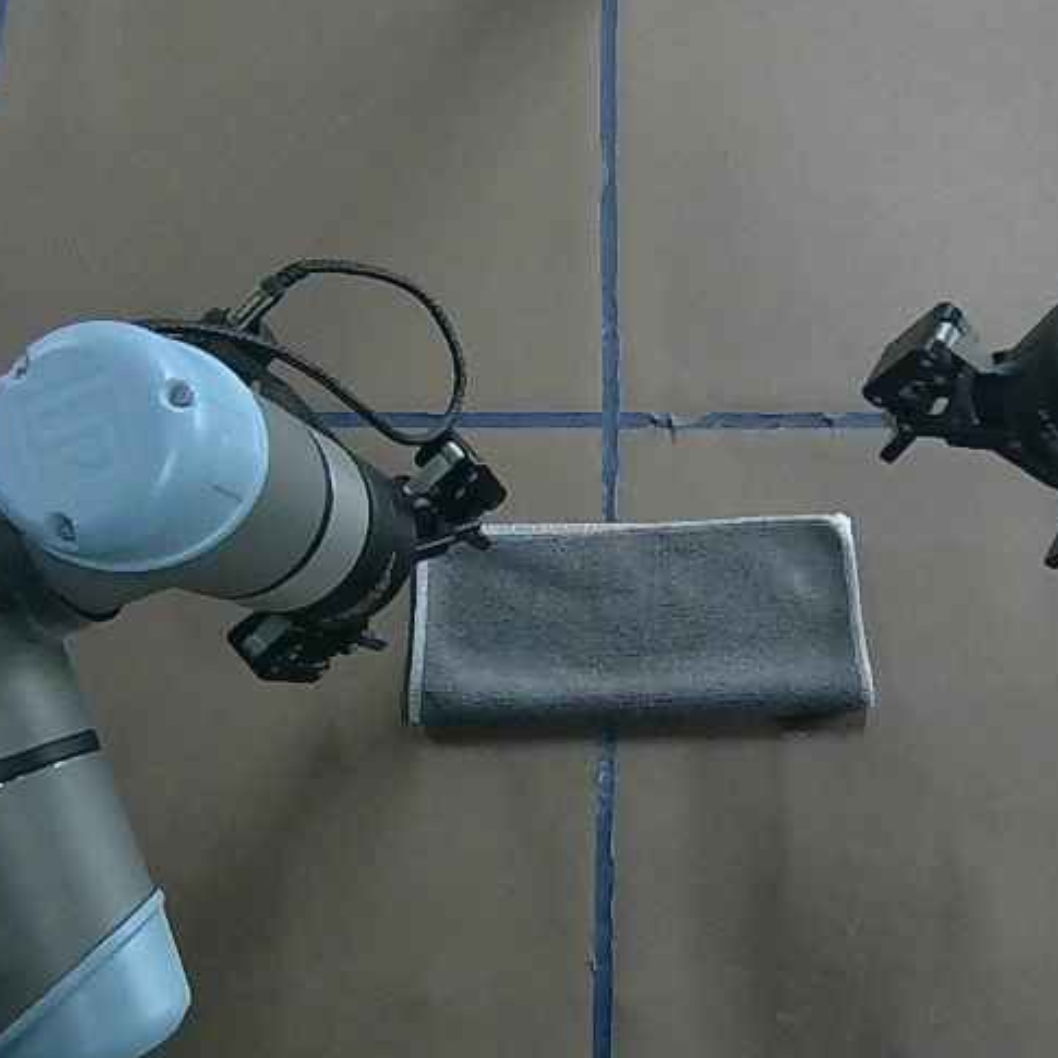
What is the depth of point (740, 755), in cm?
82.5
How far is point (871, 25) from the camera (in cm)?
100.1
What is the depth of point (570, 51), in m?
0.99
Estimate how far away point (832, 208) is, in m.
0.95
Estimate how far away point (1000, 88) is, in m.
0.99
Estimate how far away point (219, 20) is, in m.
0.99
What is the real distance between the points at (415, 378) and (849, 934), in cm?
40.6
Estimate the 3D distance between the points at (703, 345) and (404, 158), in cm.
23.0
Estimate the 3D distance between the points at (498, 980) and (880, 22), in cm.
65.7
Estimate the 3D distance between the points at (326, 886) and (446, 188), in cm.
43.6
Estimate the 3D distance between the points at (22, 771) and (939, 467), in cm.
55.8
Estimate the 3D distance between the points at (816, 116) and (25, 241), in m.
0.50
